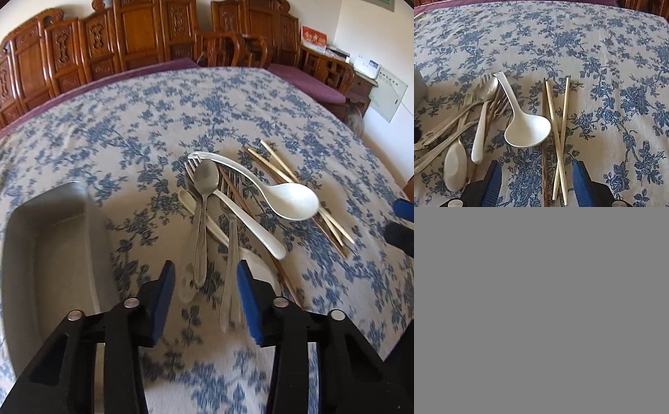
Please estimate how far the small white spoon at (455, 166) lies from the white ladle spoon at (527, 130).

0.096 m

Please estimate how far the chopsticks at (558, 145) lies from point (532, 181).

0.052 m

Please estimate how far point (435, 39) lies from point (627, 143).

0.527 m

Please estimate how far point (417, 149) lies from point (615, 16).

0.589 m

